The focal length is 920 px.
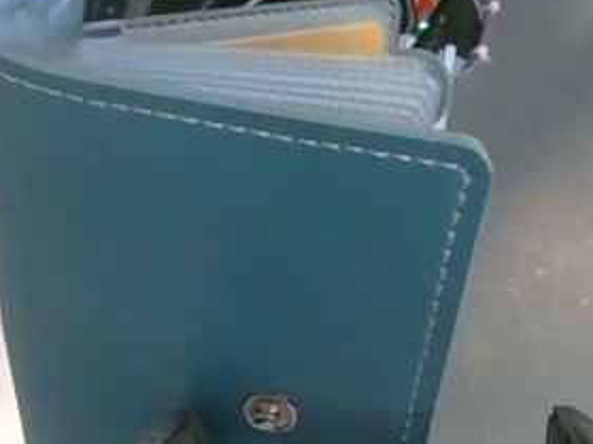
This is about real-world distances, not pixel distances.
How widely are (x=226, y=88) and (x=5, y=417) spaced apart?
357mm

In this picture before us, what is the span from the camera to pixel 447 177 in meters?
0.113

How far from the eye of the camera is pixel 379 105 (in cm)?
13.2

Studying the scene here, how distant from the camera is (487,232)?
1.988 feet

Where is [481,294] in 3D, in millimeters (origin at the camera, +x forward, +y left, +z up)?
(585, -120, -47)

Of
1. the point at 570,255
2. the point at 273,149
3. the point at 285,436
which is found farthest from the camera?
the point at 570,255

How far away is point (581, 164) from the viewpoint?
66.7 cm

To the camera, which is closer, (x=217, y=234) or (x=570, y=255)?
(x=217, y=234)

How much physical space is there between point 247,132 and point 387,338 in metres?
0.033

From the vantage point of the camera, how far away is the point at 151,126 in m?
0.118

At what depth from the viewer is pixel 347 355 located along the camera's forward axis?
0.415 feet

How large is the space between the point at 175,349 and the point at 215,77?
0.127ft

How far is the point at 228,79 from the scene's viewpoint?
0.131 meters

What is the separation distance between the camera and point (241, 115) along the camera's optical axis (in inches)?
4.54

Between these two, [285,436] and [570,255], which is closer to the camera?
[285,436]

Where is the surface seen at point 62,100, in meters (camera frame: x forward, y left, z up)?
(0.120, 0.029, 0.015)

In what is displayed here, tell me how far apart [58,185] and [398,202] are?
0.146 feet

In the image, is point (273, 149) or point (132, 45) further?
point (132, 45)

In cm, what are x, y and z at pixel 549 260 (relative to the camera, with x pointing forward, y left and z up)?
(62.0, -17.4, -2.6)

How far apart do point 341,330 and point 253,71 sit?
3.8 cm

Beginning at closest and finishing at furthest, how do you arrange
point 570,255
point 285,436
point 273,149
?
point 273,149, point 285,436, point 570,255

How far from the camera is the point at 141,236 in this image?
12.5 cm

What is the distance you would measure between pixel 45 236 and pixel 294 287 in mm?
35
